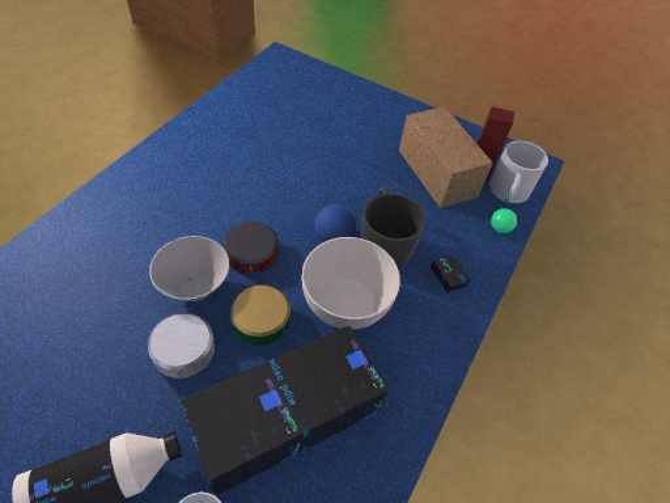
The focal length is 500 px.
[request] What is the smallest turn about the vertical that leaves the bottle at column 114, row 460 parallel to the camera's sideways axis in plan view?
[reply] approximately 25°
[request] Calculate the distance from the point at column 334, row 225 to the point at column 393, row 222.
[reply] approximately 11cm
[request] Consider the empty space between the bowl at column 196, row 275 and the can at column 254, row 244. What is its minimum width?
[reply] approximately 2cm
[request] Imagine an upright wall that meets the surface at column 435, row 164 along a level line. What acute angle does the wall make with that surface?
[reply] approximately 1°
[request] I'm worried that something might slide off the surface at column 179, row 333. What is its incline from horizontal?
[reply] approximately 0°
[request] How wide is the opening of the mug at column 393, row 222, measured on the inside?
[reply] approximately 9cm
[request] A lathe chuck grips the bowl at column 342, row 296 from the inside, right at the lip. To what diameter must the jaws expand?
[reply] approximately 14cm
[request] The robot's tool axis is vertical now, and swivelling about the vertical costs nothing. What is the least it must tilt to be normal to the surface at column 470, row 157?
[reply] approximately 0°
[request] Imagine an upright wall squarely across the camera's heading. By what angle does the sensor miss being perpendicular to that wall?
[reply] approximately 37°
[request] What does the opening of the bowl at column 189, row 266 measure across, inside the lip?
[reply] approximately 11cm
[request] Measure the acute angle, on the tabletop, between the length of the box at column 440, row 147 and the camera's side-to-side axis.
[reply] approximately 67°
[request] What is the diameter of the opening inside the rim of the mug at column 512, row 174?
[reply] approximately 7cm
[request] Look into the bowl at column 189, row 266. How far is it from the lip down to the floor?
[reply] approximately 6cm
